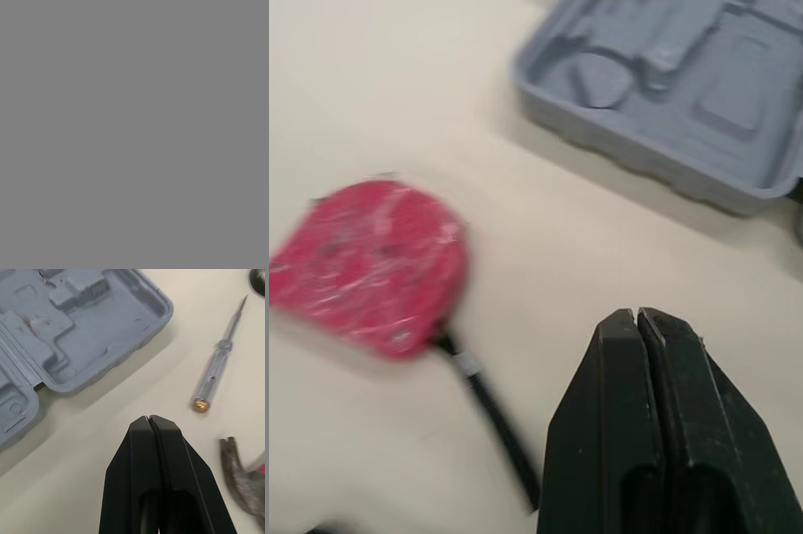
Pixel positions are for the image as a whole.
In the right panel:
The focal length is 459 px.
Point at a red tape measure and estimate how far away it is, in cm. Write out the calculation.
Pixel: (358, 263)
Opposite edges: (334, 334), (397, 180)
Size in pixels = sqrt((397 - 334)^2 + (334 - 180)^2) = 166 px
Physical size ≈ 5.7 cm
Depth = focal length * physical size / size in pixels = 459 * 5.7 / 166 = 15.8 cm
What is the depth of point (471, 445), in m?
0.15
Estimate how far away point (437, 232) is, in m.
0.16
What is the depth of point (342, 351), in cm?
15.7
